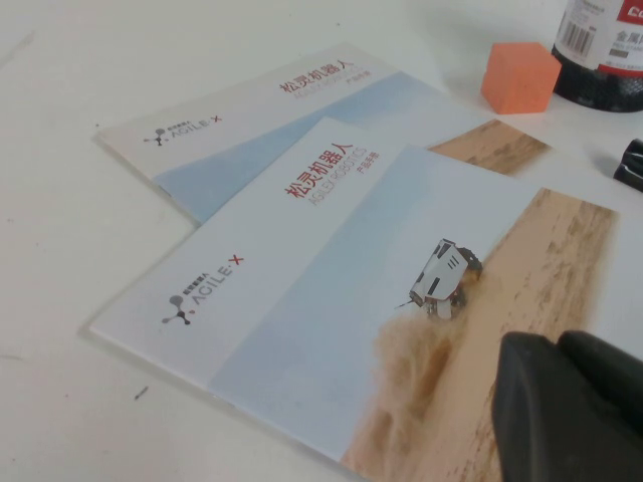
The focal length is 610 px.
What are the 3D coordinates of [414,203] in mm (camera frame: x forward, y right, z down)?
(336, 50, -24)

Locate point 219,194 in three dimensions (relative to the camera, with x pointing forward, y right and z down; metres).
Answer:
(0.341, -0.058, -0.029)

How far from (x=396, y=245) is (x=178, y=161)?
0.142m

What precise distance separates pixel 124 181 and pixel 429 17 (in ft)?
1.076

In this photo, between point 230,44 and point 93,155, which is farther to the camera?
point 230,44

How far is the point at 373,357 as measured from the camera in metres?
0.258

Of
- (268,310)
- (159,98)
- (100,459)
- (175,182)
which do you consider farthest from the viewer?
(159,98)

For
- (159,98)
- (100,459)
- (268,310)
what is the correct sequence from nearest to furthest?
(100,459) → (268,310) → (159,98)

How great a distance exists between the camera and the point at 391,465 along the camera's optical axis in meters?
0.224

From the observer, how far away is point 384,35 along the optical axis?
51.1cm

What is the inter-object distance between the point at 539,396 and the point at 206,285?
212 mm

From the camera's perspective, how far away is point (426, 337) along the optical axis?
26.5 cm

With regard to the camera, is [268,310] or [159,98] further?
[159,98]

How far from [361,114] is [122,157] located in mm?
155

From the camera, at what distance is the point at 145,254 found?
30.6 centimetres

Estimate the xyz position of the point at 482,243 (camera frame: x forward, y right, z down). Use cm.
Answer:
(31.1, 8.1, -0.2)

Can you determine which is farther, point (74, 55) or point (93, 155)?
point (74, 55)

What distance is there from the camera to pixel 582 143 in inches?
15.68

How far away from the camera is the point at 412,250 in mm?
306

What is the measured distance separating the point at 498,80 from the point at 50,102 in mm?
302

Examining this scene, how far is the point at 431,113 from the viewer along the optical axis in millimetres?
414

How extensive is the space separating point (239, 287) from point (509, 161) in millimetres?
189

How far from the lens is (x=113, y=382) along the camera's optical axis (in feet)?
0.837
